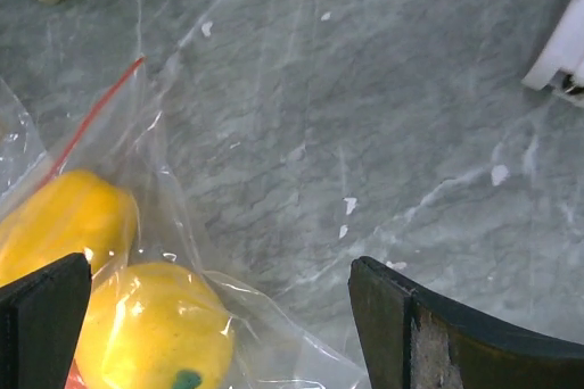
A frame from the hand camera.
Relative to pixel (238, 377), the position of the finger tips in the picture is higher.
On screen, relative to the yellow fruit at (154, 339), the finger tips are higher.
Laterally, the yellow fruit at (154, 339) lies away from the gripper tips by 3.4 cm to the left.
